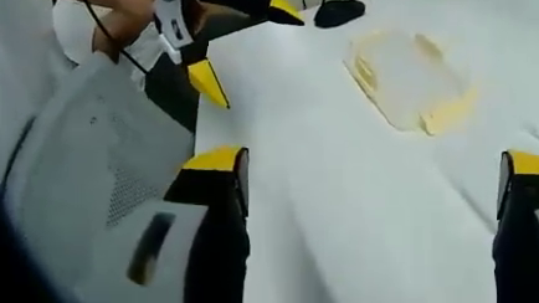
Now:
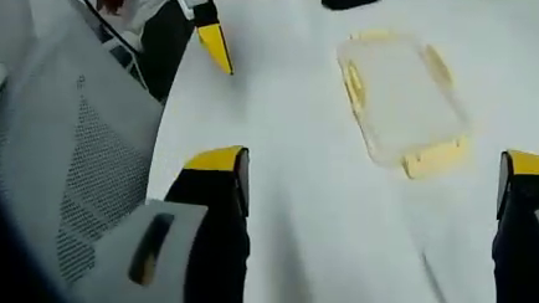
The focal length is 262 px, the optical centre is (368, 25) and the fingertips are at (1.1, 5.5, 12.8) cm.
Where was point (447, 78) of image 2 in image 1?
[438, 54]
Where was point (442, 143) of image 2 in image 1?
[448, 100]
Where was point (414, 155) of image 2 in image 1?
[427, 114]
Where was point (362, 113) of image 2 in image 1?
[376, 94]
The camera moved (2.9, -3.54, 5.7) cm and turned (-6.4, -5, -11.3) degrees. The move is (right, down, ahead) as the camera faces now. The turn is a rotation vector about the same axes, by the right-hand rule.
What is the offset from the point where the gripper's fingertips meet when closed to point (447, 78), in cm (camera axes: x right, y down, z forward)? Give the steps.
Match in image 1: (438, 54)
Lens distortion: small
With the camera's turn undone = (438, 54) rotated by (6.4, 5, 11.3) degrees = (458, 41)
Disparity in y = 41 − 78 = -37 px
Pixels from centre = 41 − 25 = 16 px
Depth = (focal length × move down − pixels from centre × move ahead) ÷ disparity = (262 × (-3.54) − 16 × 5.7) ÷ (-37) = (-927.48 − 91.2) ÷ (-37) = -1018.68 ÷ (-37) = 27.5 cm
Right of the camera ≈ 8.7 cm
Down from the camera ≈ 5.9 cm
Offset = (right, down, depth) − fingertips = (8.7, 5.9, 27.5) − (1.1, 5.5, 12.8) = (7.6, 0.4, 14.7) cm
Between the fingers? no
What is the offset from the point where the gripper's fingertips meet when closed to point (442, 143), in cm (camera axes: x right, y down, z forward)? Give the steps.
Match in image 1: (448, 100)
Lens distortion: too large to triangulate
Depth ≈ 21.8 cm
Right of the camera ≈ 6.8 cm
Down from the camera ≈ 11.0 cm
Offset = (right, down, depth) − fingertips = (6.8, 11.0, 21.8) − (1.1, 5.5, 12.8) = (5.7, 5.5, 9.0) cm
Between the fingers? no
